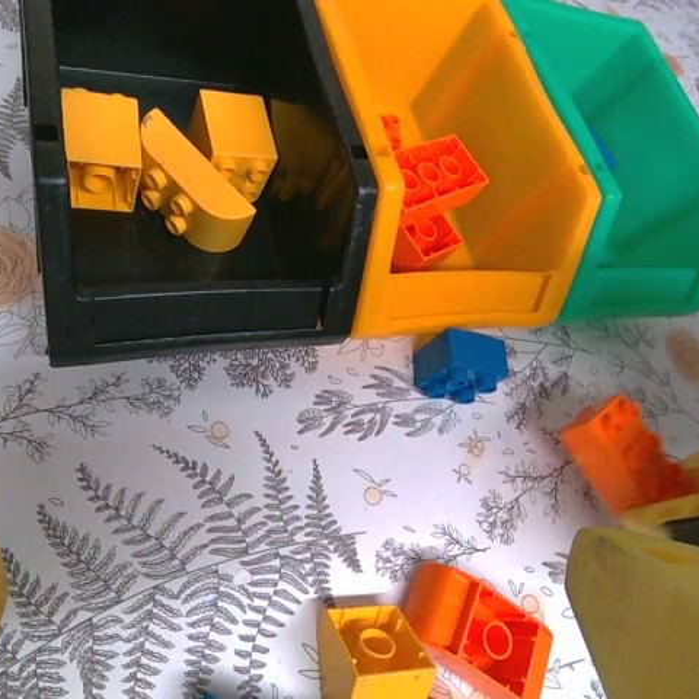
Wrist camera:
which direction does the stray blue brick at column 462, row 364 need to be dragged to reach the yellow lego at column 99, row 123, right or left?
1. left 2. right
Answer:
1
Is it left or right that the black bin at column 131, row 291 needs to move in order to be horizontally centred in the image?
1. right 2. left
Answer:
1
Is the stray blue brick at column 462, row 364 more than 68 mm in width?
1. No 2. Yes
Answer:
1
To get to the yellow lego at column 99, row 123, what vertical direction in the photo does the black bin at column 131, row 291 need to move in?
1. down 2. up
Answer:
2
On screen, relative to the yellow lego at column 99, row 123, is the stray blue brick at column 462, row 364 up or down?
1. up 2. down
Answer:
2
